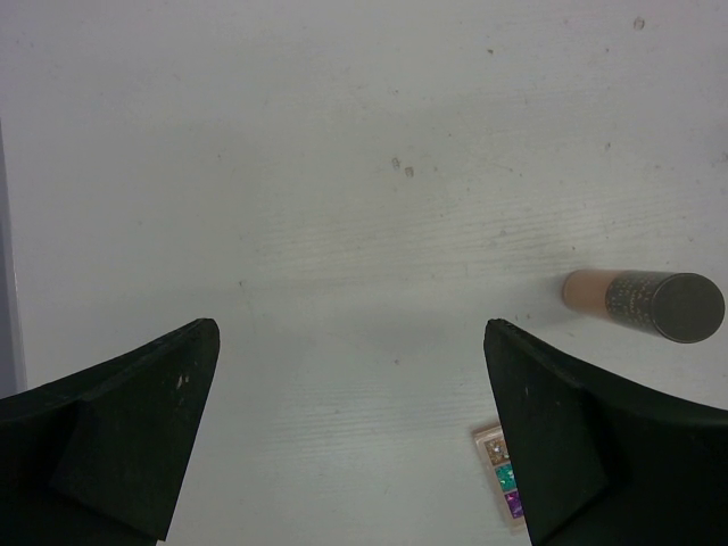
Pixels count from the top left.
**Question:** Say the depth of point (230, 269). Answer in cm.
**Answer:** Roughly 32.0 centimetres.

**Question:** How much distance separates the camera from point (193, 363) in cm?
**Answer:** Roughly 12.9 centimetres.

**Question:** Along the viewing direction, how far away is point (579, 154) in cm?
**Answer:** Roughly 29.6 centimetres.

